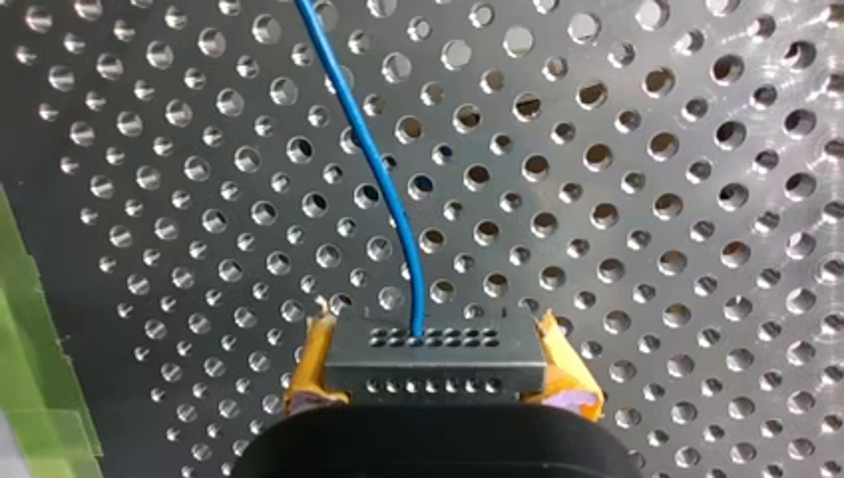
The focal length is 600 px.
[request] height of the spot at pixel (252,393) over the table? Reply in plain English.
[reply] Its height is 0.0 centimeters.
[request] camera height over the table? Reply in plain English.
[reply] The camera is at 20.3 centimeters.
